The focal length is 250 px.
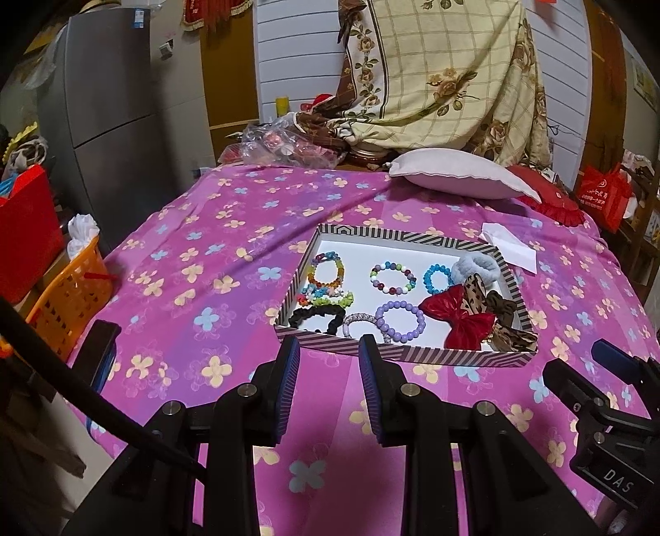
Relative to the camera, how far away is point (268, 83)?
3.194ft

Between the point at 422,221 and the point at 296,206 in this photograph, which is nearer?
the point at 422,221

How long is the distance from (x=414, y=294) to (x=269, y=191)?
0.491 metres

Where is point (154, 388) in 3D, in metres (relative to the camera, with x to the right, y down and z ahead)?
(-0.225, 0.143, 0.243)

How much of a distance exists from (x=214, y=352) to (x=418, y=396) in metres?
0.288

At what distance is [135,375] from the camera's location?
25.2 cm

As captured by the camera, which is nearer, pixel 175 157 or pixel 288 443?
pixel 288 443

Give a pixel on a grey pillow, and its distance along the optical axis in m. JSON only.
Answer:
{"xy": [458, 179], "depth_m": 0.517}

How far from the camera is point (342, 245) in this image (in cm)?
45.0

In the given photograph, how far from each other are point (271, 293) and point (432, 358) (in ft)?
0.788

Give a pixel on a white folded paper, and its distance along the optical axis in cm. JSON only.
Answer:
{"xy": [509, 248], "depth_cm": 41.6}

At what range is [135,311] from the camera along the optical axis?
33.2 cm

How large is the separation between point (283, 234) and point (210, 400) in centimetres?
30.8

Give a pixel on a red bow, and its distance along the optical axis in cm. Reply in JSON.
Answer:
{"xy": [456, 317], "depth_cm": 30.0}

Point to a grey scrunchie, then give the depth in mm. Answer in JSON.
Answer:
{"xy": [474, 267], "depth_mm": 325}

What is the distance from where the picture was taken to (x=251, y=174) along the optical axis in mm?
760

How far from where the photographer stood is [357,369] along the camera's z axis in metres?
0.277

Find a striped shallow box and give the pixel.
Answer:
(395, 355)

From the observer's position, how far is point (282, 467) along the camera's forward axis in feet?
0.629

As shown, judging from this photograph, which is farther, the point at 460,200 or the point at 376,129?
the point at 376,129

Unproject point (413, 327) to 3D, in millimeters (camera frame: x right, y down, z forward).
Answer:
(108, 66, 314)

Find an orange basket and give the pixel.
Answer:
[67,295]

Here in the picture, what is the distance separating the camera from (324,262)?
0.417m
